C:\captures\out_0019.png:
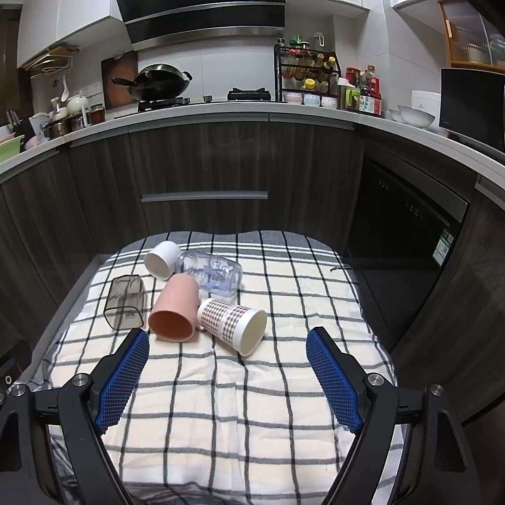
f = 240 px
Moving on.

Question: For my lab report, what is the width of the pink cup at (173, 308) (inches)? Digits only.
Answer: 2.7

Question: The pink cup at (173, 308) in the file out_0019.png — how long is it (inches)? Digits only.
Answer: 4.7

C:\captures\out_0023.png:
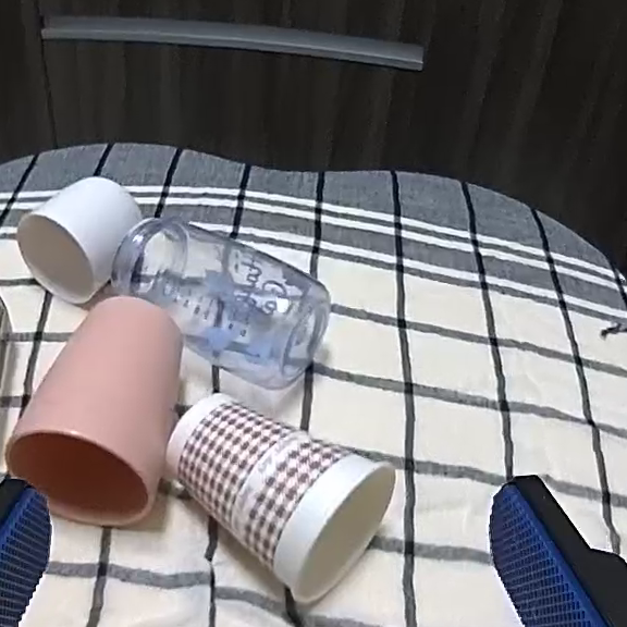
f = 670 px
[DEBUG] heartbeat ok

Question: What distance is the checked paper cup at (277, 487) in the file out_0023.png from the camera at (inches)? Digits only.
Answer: 11.0

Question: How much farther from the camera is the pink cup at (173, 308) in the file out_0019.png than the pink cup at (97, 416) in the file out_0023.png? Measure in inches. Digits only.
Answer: 2.1

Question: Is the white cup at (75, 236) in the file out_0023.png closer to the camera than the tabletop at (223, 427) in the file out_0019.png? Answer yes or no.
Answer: No.

